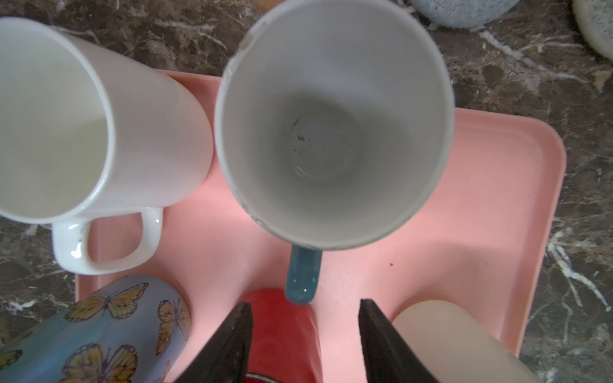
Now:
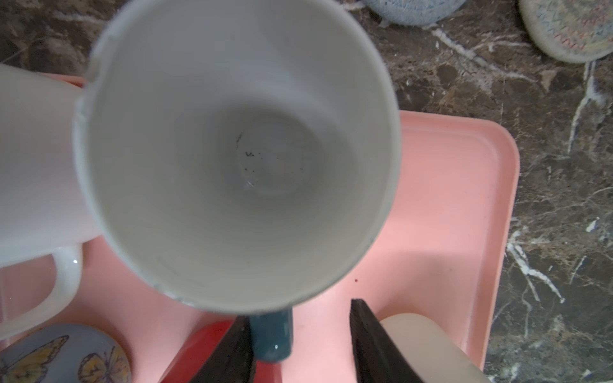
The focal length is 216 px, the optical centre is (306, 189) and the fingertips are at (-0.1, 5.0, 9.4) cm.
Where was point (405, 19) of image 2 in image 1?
[454, 22]
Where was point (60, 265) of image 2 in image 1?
[146, 222]
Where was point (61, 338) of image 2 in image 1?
[143, 284]
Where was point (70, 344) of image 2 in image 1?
[150, 290]
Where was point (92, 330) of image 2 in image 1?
[163, 283]
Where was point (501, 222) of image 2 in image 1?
[542, 221]
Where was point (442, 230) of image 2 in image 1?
[479, 224]
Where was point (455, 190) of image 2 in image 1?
[495, 186]
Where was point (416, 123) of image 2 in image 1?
[460, 119]
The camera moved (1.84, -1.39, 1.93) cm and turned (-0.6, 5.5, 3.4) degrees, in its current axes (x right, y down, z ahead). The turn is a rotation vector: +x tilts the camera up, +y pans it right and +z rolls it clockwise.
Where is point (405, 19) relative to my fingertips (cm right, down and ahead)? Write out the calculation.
In image 1: (454, 22)
Lens distortion: small
Corrected for the turn = (454, 22) rotated by (0.6, -5.5, -3.4) degrees = (417, 20)
Parallax in x = 417 − 405 = 12 px
Pixels from centre = 417 − 306 = 111 px
Depth = (focal length × move right − pixels from centre × move ahead) ÷ parallax = (216 × 1.84 − 111 × 1.93) ÷ 12 = (397.44 − 214.23) ÷ 12 = 183.21 ÷ 12 = 15.3 cm
Right of the camera ≈ 7.0 cm
Down from the camera ≈ -11.4 cm
Offset = (right, down, depth) − fingertips = (7.0, -11.4, 15.3) − (-0.1, 5.0, 9.4) = (7.1, -16.4, 5.9) cm
Between the fingers? no
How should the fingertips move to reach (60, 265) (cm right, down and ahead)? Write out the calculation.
In image 1: (146, 222)
Lens distortion: small
Corrected for the turn = (146, 222) rotated by (0.6, -5.5, -3.4) degrees = (114, 233)
Parallax in x = 114 − 60 = 54 px
Pixels from centre = 114 − 306 = -192 px
Depth = (focal length × move right − pixels from centre × move ahead) ÷ parallax = (216 × 1.84 − (-192) × 1.93) ÷ 54 = (397.44 − (-370.56)) ÷ 54 = 768 ÷ 54 = 14.2 cm
Right of the camera ≈ -16.3 cm
Down from the camera ≈ 4.7 cm
Offset = (right, down, depth) − fingertips = (-16.3, 4.7, 14.2) − (-0.1, 5.0, 9.4) = (-16.2, -0.3, 4.8) cm
Between the fingers? no
